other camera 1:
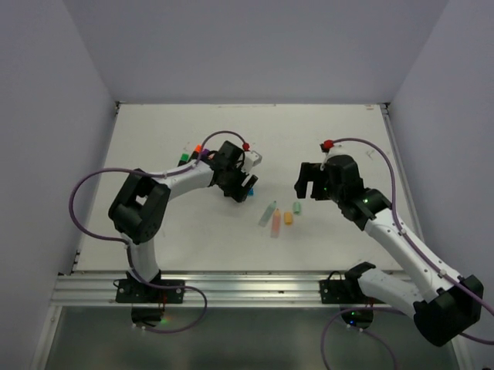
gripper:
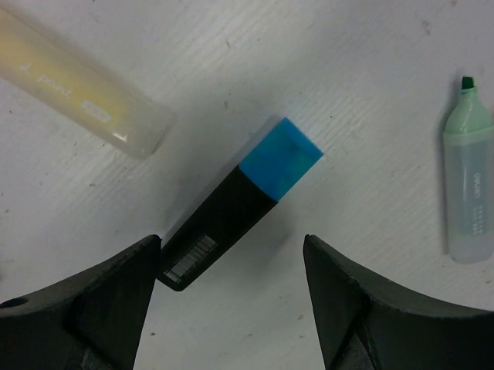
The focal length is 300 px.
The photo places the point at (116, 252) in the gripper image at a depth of 0.162 m.
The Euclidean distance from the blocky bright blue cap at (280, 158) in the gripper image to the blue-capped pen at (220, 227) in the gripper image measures 0.045 m.
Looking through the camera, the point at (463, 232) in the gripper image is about 0.165 m away.
